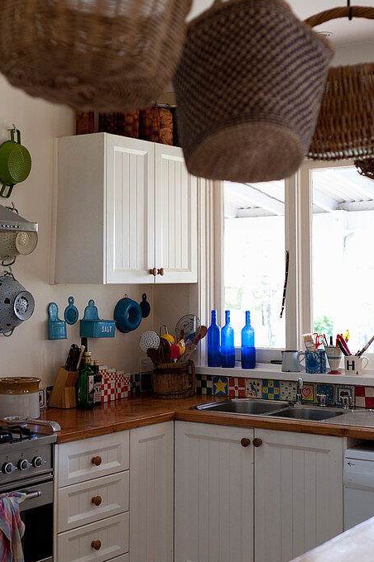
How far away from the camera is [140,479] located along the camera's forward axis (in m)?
3.77

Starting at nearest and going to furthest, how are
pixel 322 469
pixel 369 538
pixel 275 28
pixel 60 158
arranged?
1. pixel 275 28
2. pixel 369 538
3. pixel 322 469
4. pixel 60 158

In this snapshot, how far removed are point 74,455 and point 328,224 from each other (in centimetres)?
190

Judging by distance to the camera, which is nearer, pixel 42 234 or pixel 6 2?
pixel 6 2

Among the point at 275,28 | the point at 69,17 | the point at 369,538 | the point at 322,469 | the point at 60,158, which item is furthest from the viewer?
the point at 60,158

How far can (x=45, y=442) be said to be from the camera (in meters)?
3.30

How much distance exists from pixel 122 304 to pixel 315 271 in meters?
1.10

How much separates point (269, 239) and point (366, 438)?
153cm

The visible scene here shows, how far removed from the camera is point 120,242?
407 centimetres

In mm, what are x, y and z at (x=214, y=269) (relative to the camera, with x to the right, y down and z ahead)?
(165, -67, 4742)

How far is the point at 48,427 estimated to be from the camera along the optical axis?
11.2ft

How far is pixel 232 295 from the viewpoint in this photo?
474 cm

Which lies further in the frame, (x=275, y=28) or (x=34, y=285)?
(x=34, y=285)

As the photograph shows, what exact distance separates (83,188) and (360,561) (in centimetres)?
269

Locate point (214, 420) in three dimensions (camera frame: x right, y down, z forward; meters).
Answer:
(0.13, 0.66, 3.82)

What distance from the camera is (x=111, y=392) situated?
14.2 feet

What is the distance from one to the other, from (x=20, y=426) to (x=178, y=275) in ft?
4.36

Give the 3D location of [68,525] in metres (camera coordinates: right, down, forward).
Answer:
(-0.49, 1.02, 3.42)

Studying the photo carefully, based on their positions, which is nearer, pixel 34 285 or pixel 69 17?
pixel 69 17

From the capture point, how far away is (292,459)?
3598 mm

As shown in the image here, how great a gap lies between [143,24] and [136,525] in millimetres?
3087

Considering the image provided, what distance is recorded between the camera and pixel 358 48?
4.12 meters

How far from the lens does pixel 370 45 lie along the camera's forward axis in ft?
13.4
